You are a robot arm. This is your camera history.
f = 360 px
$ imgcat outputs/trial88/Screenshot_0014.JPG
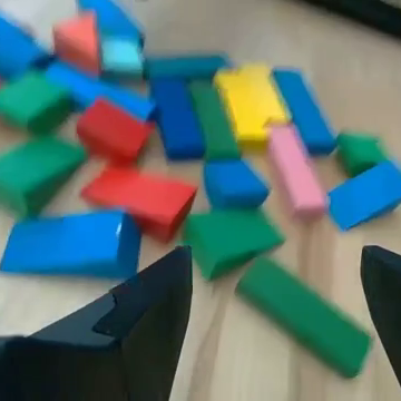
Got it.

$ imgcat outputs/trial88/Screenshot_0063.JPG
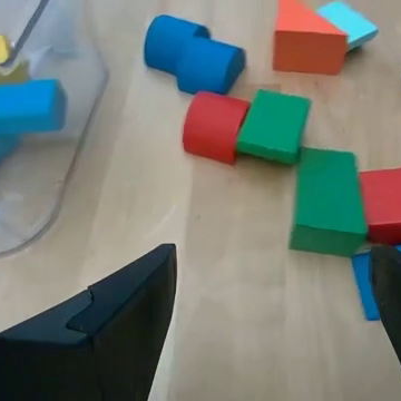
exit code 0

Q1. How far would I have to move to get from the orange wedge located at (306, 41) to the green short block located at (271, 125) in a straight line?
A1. 6.5 cm

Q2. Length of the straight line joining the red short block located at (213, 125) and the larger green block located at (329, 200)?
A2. 7.0 cm

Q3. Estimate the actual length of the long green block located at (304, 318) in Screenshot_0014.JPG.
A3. 7.4 cm

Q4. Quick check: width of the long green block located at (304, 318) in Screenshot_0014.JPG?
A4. 2.5 cm

